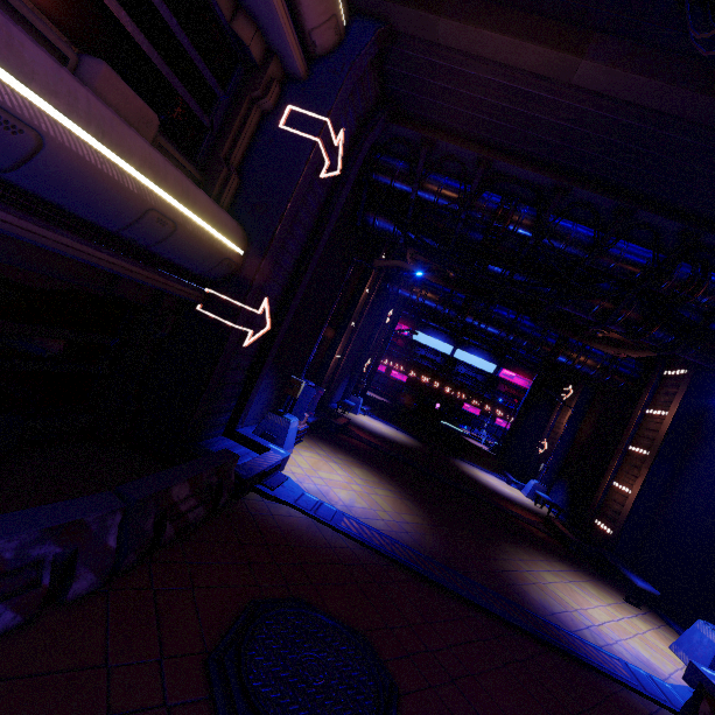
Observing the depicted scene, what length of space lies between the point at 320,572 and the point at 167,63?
7.99 m

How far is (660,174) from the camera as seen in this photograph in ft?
24.9

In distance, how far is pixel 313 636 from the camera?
14.5 ft

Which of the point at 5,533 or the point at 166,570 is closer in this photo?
the point at 5,533

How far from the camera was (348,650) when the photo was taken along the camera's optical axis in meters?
4.43

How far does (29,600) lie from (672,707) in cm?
970

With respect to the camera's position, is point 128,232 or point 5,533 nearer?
point 5,533

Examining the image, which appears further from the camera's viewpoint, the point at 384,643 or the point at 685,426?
the point at 685,426

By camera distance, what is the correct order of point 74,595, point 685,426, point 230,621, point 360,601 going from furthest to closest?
1. point 685,426
2. point 360,601
3. point 230,621
4. point 74,595

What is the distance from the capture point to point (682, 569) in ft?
37.4

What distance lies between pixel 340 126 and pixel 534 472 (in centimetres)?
2315

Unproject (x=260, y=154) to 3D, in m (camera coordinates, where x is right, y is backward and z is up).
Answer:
(-1.86, -7.25, 3.90)

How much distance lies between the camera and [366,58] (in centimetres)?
728

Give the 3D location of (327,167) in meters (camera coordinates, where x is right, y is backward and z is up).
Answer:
(-0.67, -8.40, 4.24)

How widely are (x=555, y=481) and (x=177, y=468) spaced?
74.3 ft

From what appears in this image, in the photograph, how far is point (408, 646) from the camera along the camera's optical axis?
5092mm

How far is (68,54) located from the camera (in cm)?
418

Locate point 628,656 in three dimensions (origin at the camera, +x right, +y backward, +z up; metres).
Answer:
(5.64, -7.63, -6.23)

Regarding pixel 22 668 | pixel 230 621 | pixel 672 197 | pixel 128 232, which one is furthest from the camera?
pixel 672 197

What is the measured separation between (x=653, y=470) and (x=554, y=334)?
24.5 ft

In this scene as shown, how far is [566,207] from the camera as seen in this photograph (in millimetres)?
9344

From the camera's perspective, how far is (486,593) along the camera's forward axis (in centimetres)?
746

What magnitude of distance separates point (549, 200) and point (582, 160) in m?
1.61
